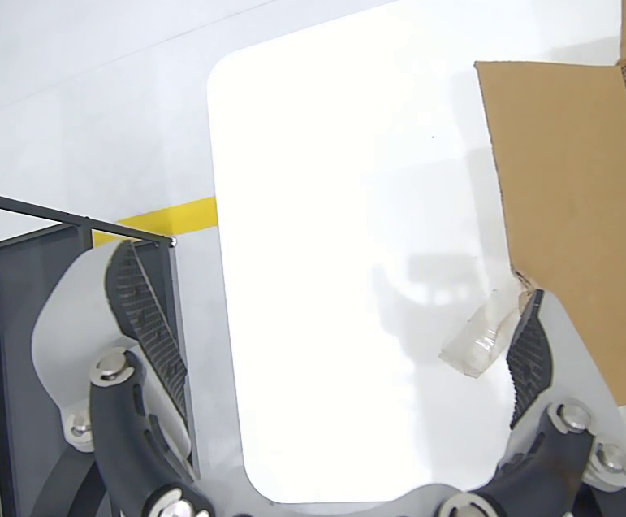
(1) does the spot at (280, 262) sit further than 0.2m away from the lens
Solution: yes
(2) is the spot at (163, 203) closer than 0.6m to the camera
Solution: no
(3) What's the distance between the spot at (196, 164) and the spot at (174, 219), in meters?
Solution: 0.190m
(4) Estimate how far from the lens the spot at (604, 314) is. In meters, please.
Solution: 0.235m
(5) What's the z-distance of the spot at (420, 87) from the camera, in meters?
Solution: 0.468m
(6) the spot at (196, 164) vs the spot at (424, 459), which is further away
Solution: the spot at (196, 164)
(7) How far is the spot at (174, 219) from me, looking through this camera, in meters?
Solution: 1.267m
